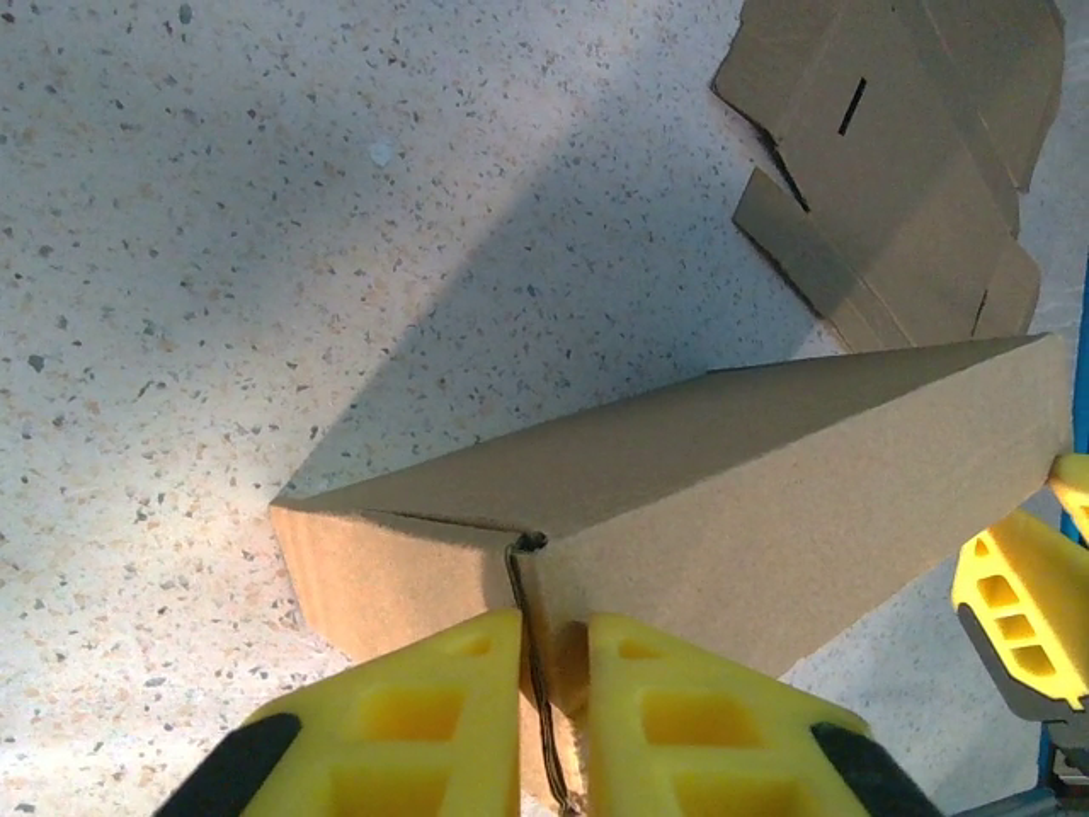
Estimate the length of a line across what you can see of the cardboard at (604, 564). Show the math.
True span ~ 22.8 cm
Edges: (333, 643), (1070, 429)
Apparent span = sqrt((1070 - 333)**2 + (643 - 429)**2) = 767 px
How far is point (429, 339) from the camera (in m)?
0.231
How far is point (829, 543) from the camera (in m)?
0.131
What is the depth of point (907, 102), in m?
0.389
